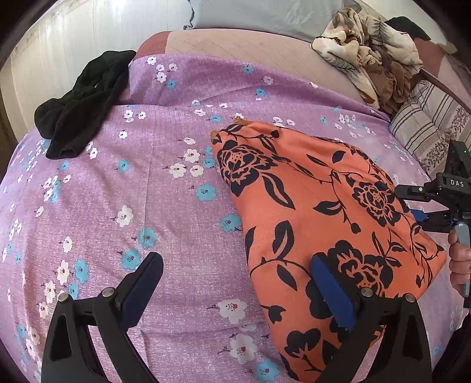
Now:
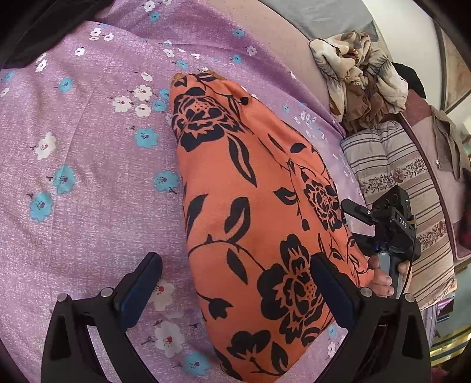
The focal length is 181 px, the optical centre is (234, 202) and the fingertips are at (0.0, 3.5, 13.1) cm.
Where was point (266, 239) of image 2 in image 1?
[311, 250]
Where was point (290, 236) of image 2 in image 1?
[340, 242]
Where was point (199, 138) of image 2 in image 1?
[242, 183]
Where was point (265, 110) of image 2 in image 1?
[295, 135]
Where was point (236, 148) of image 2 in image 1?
[270, 183]
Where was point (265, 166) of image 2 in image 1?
[301, 188]
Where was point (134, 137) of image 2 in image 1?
[195, 195]
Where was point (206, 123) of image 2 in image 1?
[244, 169]
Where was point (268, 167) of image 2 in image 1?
[304, 188]
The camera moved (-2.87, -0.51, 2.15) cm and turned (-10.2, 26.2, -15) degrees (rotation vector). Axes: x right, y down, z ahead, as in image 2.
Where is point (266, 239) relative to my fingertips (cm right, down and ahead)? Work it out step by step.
Same point in image 1: (311, 250)
Lens distortion: too large to triangulate
Depth by eye ≈ 10.3 cm
Right of the camera = (x - centre x) * depth / focal length = (266 - 234) * 10.3 / 181 = 1.8 cm
Down from the camera = (y - centre y) * depth / focal length = (239 - 202) * 10.3 / 181 = 2.1 cm
From the fingertips = (right, down, depth) - fingertips = (1.8, 2.1, 10.3) - (0.0, 3.5, 13.1) = (1.8, -1.4, -2.8) cm
Between the fingers? no
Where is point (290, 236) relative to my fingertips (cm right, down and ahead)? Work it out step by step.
Same point in image 1: (340, 242)
Lens distortion: too large to triangulate
Depth by eye ≈ 12.0 cm
Right of the camera ≈ 3.9 cm
Down from the camera ≈ 2.3 cm
From the fingertips = (right, down, depth) - fingertips = (3.9, 2.3, 12.0) - (0.0, 3.5, 13.1) = (3.9, -1.2, -1.1) cm
Between the fingers? maybe
